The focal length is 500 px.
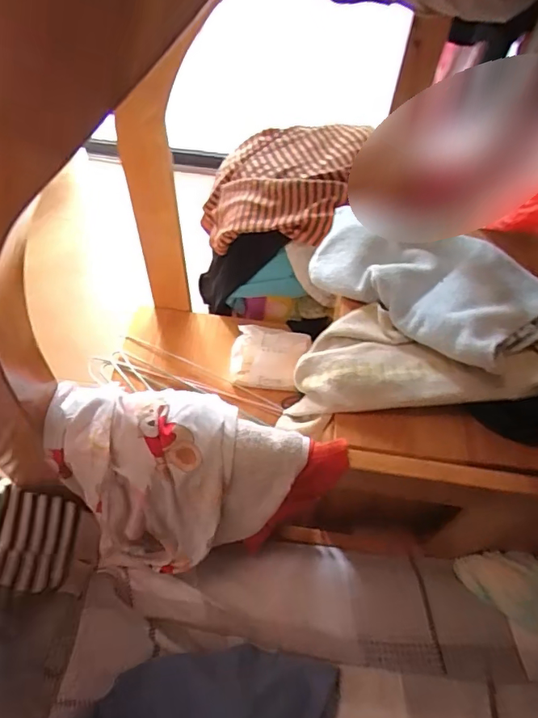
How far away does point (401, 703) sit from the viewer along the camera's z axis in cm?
55.2

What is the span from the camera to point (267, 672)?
54.9cm

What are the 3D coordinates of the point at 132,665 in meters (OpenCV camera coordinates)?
(-0.151, 0.341, 0.550)

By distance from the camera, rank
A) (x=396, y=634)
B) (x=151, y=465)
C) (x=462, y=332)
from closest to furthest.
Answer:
(x=151, y=465)
(x=462, y=332)
(x=396, y=634)

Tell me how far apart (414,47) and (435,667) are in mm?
712

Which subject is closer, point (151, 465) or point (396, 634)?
point (151, 465)

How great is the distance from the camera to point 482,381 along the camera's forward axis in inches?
21.03

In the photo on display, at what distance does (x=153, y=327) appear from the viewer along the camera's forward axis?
96.3cm

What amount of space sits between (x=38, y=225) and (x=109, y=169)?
382 mm

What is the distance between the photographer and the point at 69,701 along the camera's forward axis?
1.736ft

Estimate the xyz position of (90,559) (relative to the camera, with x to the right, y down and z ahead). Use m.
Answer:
(-0.213, 0.238, 0.590)

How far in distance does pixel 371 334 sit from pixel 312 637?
0.367 m

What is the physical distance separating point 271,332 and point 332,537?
36.6 cm

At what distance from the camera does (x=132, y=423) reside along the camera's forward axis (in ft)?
1.553

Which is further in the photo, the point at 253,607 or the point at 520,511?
the point at 253,607

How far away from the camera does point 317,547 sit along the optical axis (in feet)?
2.203

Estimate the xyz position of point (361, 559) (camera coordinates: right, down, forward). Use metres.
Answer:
(0.124, 0.267, 0.662)

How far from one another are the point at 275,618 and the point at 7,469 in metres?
0.372

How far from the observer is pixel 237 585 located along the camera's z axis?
2.009 ft

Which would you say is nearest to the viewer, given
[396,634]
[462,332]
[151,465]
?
[151,465]

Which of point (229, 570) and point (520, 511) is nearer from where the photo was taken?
point (520, 511)

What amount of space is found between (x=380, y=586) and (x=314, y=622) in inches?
3.94

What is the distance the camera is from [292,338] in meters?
0.876
